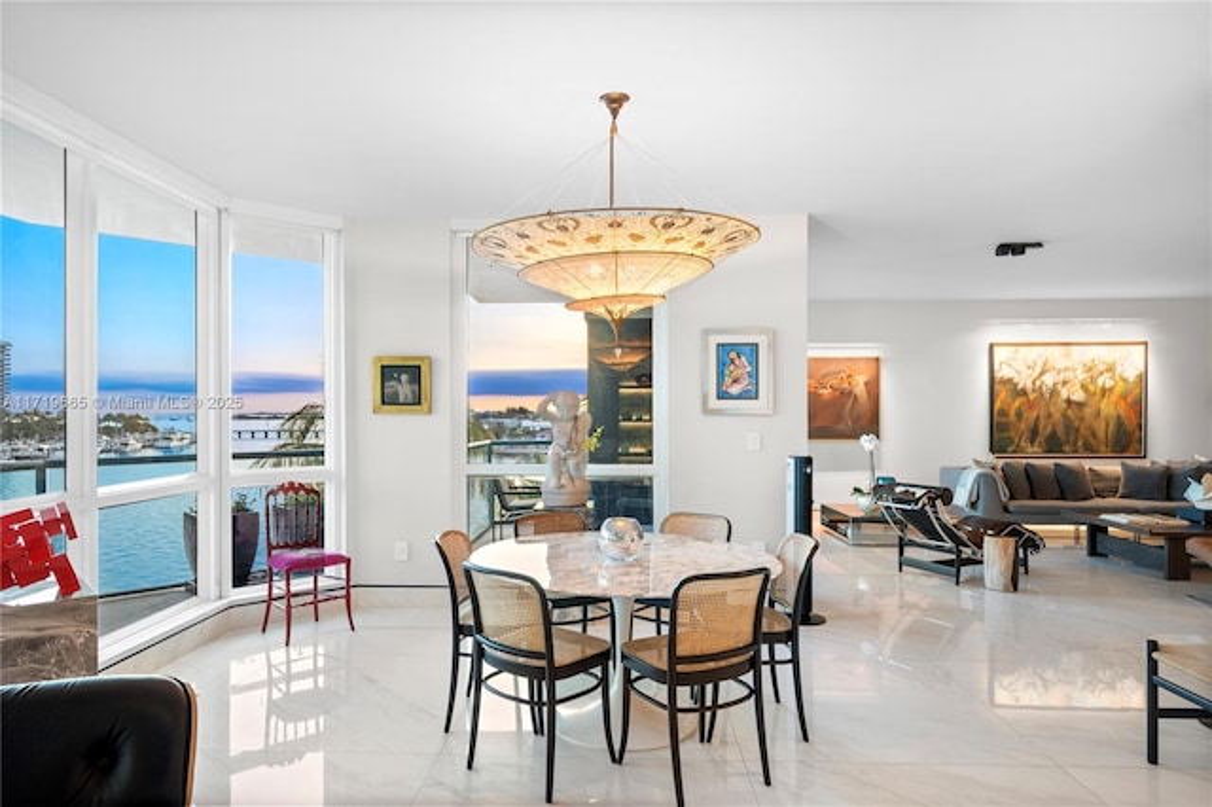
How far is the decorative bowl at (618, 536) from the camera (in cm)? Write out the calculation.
Edge pixels: (598, 538), (643, 538)
True size ~ 18.7 cm
Apparent size = 643 - 598 = 45 px
Focal length ~ 760 px
Depth = focal length * true size / apparent size = 760 * 18.7 / 45 = 315.8 cm
